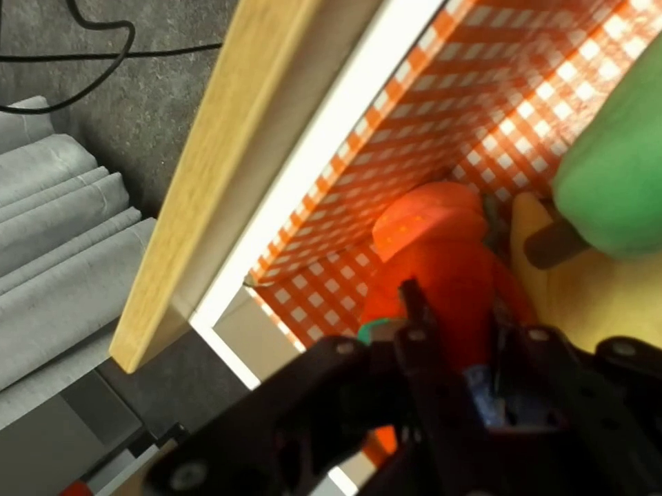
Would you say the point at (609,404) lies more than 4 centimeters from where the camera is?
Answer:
Yes.
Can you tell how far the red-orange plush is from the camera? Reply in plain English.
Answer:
Roughly 15.8 centimeters from the viewpoint.
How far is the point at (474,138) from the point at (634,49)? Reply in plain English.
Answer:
I get 6.2 centimeters.
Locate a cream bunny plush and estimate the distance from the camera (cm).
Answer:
I can't spot any cream bunny plush.
